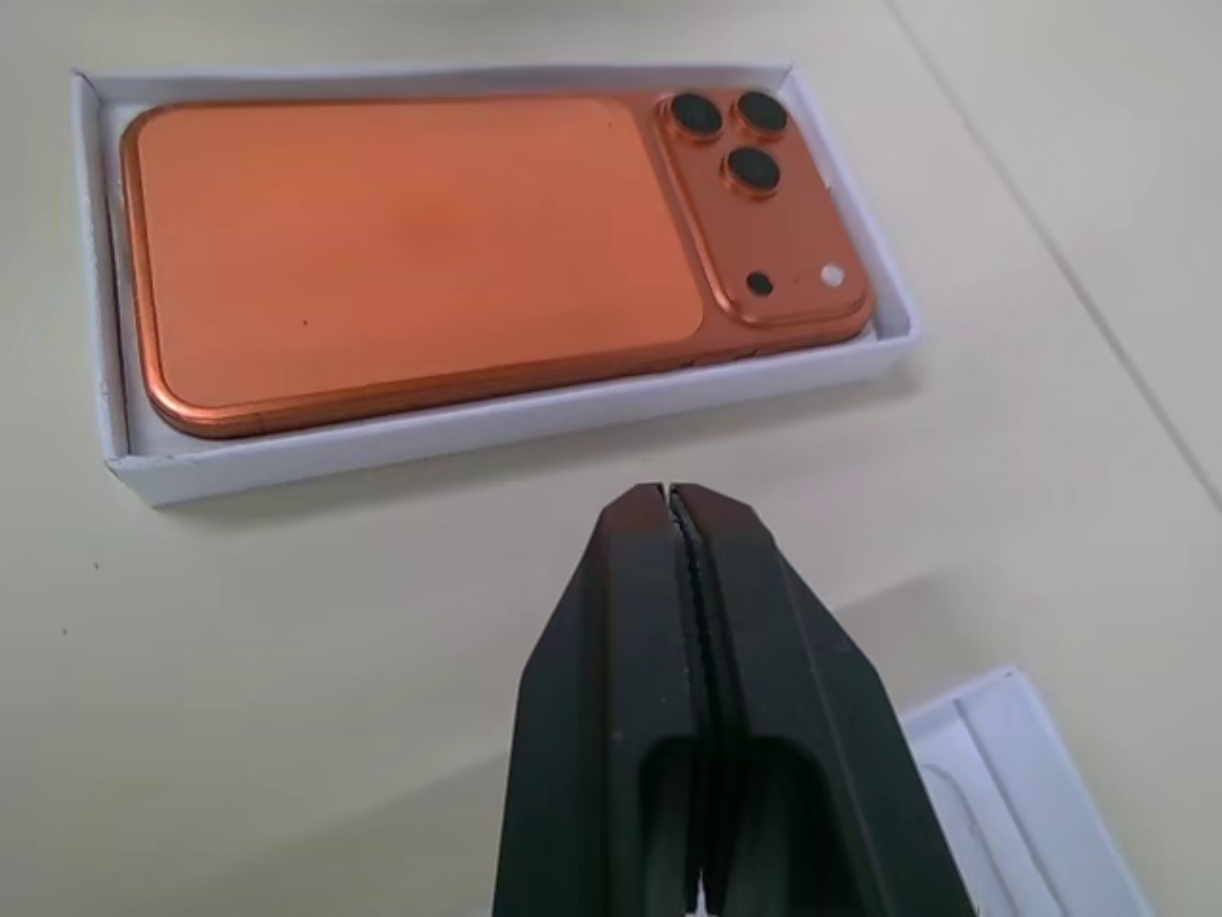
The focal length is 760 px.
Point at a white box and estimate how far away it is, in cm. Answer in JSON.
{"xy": [167, 467], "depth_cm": 13.8}
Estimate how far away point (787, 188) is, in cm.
20.8
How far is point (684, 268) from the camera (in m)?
0.187
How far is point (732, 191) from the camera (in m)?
0.201
